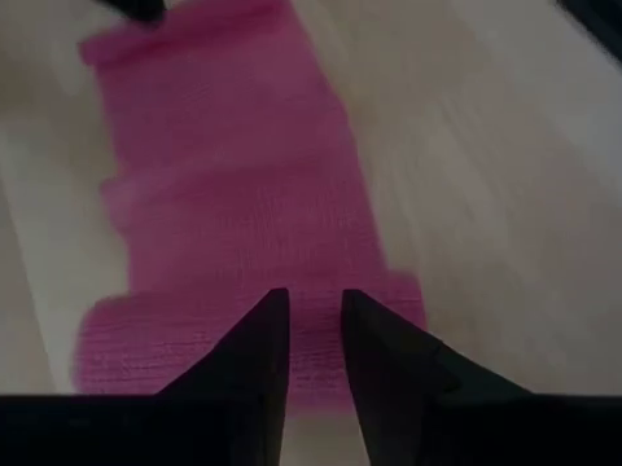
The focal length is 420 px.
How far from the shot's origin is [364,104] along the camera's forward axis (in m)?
0.175

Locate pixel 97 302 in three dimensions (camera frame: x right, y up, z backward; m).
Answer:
(-0.088, -0.029, -0.165)

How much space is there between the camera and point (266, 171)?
172mm

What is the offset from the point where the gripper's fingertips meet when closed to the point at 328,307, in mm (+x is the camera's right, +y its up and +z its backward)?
(4, -7, -42)

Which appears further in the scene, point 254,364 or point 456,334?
point 456,334

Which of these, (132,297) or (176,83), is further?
(176,83)

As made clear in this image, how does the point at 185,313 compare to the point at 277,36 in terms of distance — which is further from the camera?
the point at 277,36

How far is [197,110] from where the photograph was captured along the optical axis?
186mm

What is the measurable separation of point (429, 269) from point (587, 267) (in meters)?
0.050

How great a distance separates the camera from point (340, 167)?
0.168 meters

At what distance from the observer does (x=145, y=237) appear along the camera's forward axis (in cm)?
17.1

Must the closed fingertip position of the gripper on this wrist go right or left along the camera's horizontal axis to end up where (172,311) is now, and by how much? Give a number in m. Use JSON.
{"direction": "left", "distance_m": 0.055}

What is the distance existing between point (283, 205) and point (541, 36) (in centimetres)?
12.2

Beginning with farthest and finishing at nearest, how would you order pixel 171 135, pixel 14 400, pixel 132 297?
pixel 171 135, pixel 132 297, pixel 14 400

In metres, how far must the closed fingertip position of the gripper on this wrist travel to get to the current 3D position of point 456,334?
0.060

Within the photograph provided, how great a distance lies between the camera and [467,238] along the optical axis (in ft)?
0.504

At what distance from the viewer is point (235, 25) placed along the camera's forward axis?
0.621 ft

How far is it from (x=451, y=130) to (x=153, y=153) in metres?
0.126

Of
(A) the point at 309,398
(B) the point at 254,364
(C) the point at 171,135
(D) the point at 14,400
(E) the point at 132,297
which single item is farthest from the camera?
(C) the point at 171,135

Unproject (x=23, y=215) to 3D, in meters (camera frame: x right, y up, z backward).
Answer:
(-0.133, 0.008, -0.183)

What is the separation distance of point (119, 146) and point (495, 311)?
169mm

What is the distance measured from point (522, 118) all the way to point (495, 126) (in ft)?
0.033

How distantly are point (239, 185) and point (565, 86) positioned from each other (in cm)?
13.1

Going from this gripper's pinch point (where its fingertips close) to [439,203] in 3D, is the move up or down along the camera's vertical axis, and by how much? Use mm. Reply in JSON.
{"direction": "up", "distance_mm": 31}

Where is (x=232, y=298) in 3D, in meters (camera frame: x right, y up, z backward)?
(-0.030, -0.025, -0.157)

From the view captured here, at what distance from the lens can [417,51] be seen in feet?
0.587

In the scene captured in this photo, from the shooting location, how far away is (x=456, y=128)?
0.546 ft
